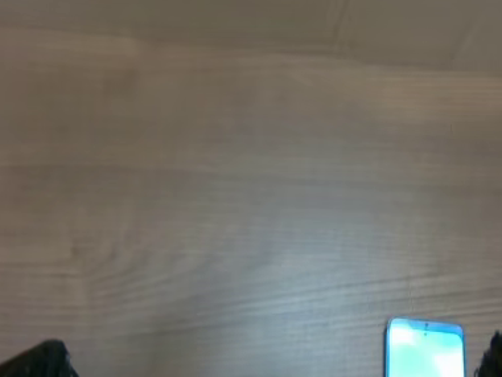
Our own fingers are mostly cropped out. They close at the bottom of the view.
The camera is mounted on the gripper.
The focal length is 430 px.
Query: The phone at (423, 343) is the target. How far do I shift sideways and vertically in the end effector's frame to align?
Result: right by 13.3 cm, then down by 21.5 cm
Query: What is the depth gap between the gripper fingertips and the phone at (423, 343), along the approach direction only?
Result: around 23.8 cm
